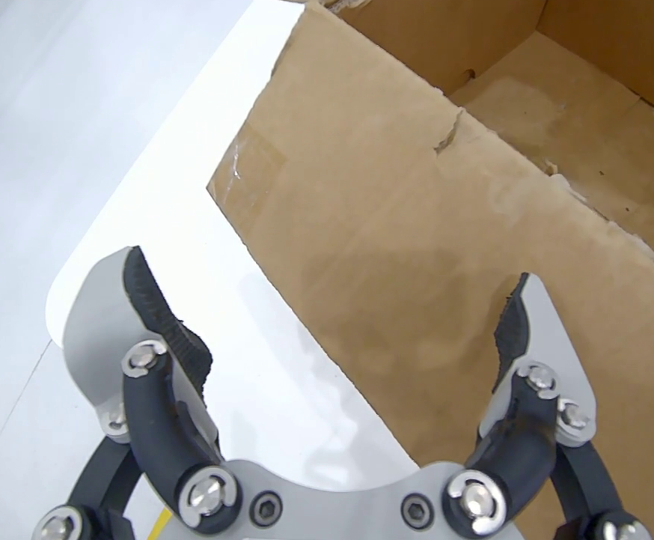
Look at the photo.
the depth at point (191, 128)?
36.7 cm.
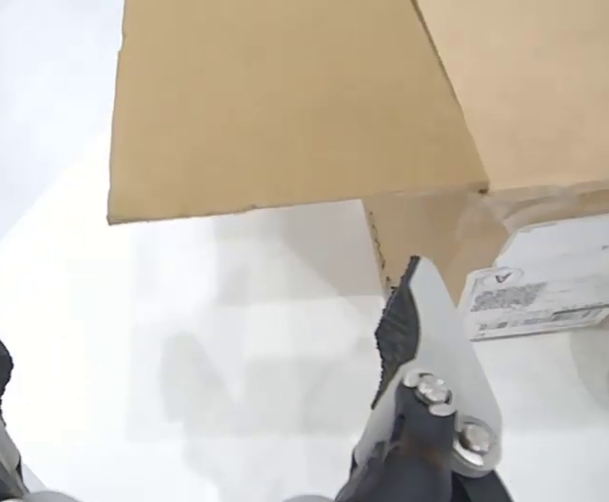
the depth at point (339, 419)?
26.8 cm.
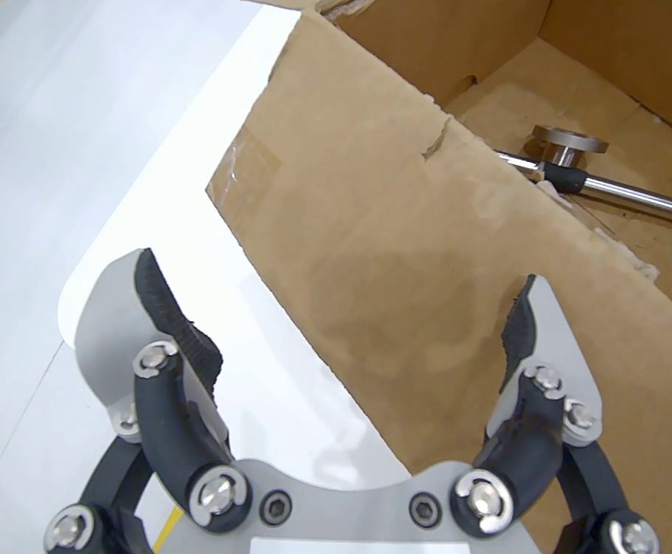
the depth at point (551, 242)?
10.1 cm.
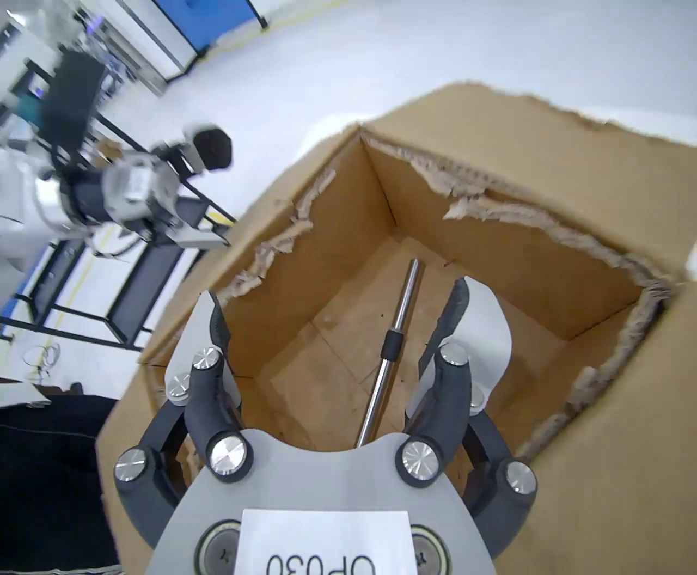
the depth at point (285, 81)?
207.3 cm.
